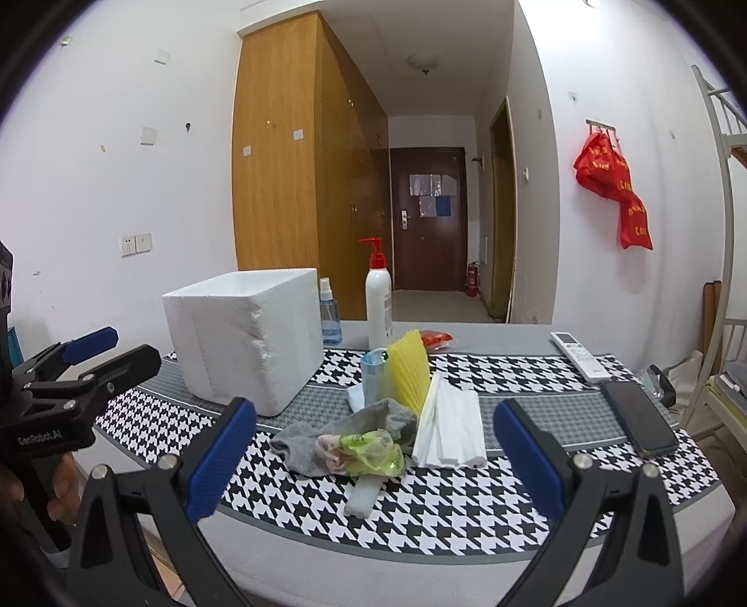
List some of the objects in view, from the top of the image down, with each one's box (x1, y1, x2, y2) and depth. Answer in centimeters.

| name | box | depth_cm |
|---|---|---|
| white pump bottle | [360, 238, 392, 350] | 47.5 |
| white foam box | [163, 268, 324, 416] | 30.2 |
| blue spray bottle | [320, 277, 342, 346] | 55.5 |
| yellow sponge | [387, 330, 430, 415] | 27.3 |
| red plastic packet | [420, 330, 453, 353] | 49.4 |
| white remote control | [550, 332, 611, 384] | 37.2 |
| white folded cloth | [412, 372, 487, 468] | 27.5 |
| gray cloth | [271, 399, 417, 477] | 26.7 |
| green plastic bag | [316, 429, 405, 477] | 21.9 |

